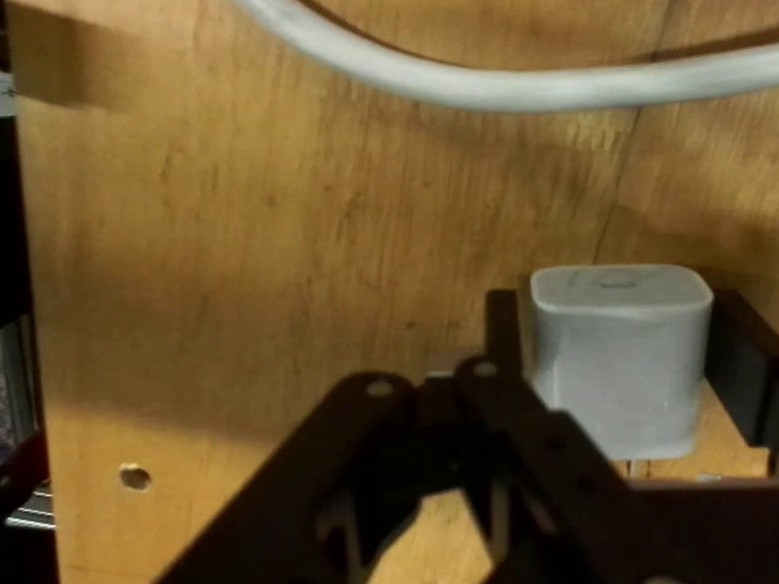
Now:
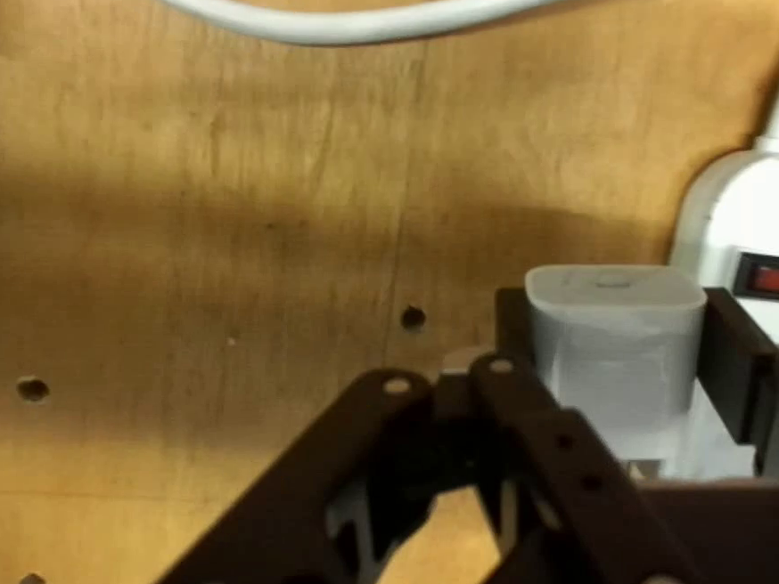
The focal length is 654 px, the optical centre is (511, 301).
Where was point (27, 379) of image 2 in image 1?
[129, 467]
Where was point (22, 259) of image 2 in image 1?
[124, 342]
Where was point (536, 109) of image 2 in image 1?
[776, 203]
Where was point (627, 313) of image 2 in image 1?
moved
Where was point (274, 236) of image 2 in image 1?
[414, 336]
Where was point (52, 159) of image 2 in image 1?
[157, 233]
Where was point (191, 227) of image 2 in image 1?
[316, 320]
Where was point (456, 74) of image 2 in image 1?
[675, 153]
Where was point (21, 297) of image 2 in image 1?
[123, 383]
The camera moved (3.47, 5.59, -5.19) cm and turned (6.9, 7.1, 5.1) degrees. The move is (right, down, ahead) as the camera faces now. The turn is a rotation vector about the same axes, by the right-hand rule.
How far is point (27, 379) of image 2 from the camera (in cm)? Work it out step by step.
Match in image 1: (129, 467)
Lens distortion: small
Corrected for the turn = (129, 467) rotated by (-6.9, -7.1, -5.1) degrees = (13, 615)
Disparity in y = 615 − 379 = 236 px
Pixels from centre = 615 − 301 = 314 px
Depth = (focal length × move down − pixels from centre × move ahead) ÷ disparity = (654 × 5.59 − 314 × (-5.19)) ÷ 236 = (3655.86 − (-1629.66)) ÷ 236 = 5285.52 ÷ 236 = 22.4 cm
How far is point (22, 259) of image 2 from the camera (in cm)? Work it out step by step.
Match in image 1: (124, 342)
Lens distortion: small
Corrected for the turn = (124, 342) rotated by (-6.9, -7.1, -5.1) degrees = (6, 471)
Disparity in y = 471 − 259 = 212 px
Pixels from centre = 471 − 301 = 170 px
Depth = (focal length × move down − pixels from centre × move ahead) ÷ disparity = (654 × 5.59 − 170 × (-5.19)) ÷ 212 = (3655.86 − (-882.3)) ÷ 212 = 4538.16 ÷ 212 = 21.4 cm
